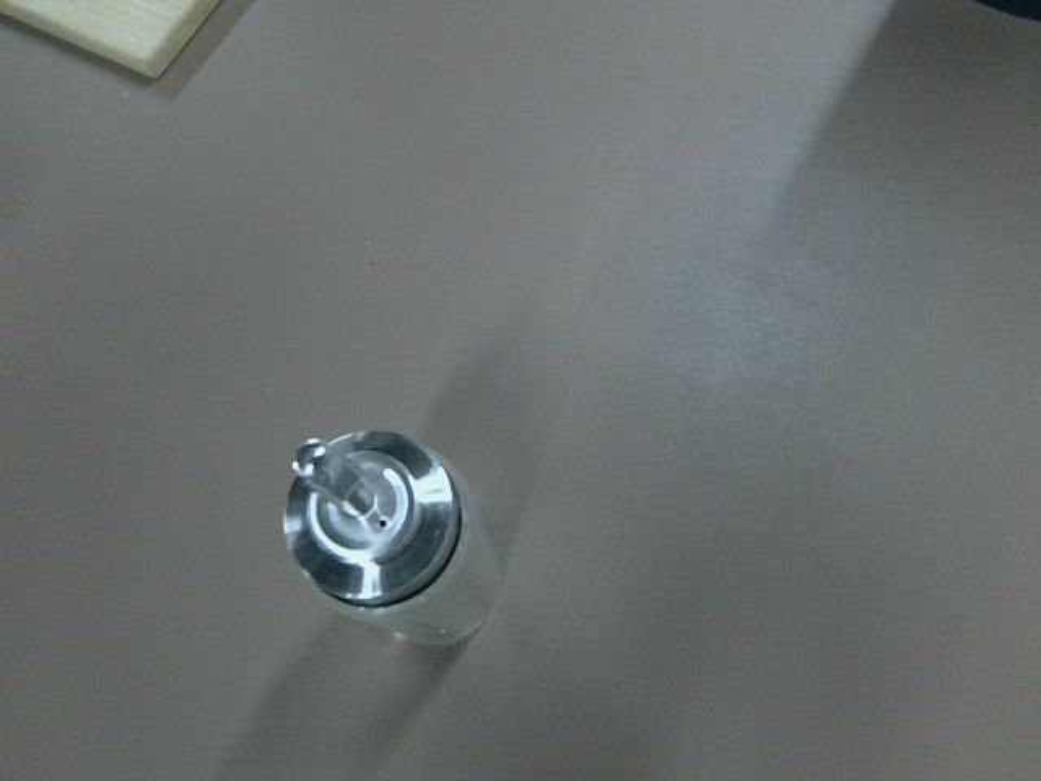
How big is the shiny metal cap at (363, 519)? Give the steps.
Actual size ≈ 5.2 cm
Edge pixels: (283, 519), (461, 519)
Size in pixels = 461 − 283 = 178 px
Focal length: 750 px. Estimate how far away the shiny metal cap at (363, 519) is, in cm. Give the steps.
Depth = focal length × actual size / size in pixels = 750 × 5.2 / 178 = 21.9 cm
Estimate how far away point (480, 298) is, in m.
0.427
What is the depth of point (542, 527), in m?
0.385
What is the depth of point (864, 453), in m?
0.391
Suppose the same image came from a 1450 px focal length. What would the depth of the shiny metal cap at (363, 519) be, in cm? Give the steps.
Depth = focal length × actual size / size in pixels = 1450 × 5.2 / 178 = 42.4 cm
